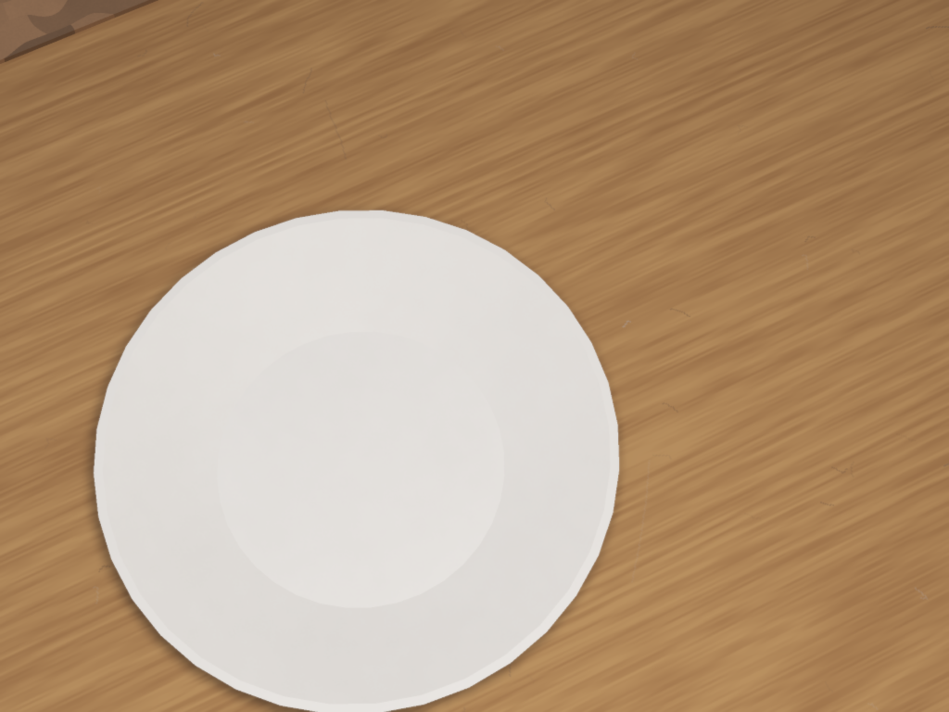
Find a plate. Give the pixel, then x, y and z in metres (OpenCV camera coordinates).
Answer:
[356,462], at (-0.041, 0.037, 0.593)

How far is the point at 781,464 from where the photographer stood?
0.595 meters

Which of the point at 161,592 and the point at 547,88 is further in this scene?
the point at 547,88

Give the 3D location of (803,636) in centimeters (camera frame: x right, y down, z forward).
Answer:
(11.1, 9.5, 57.5)

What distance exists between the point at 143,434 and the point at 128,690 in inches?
3.38

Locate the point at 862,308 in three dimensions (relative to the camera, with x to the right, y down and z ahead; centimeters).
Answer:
(14.0, -1.7, 61.5)

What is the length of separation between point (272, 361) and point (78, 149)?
0.116 meters

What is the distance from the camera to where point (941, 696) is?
567mm

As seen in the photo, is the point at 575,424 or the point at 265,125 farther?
the point at 265,125

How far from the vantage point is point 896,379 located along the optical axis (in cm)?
60.6

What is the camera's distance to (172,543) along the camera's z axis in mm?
573

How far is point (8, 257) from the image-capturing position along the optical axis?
0.625 meters

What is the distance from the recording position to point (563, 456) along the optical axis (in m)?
0.582

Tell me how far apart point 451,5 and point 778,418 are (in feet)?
0.671

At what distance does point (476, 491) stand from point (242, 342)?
0.324 ft

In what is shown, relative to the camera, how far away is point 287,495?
58.9 centimetres

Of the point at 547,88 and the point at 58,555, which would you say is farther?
the point at 547,88

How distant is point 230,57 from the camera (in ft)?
2.141
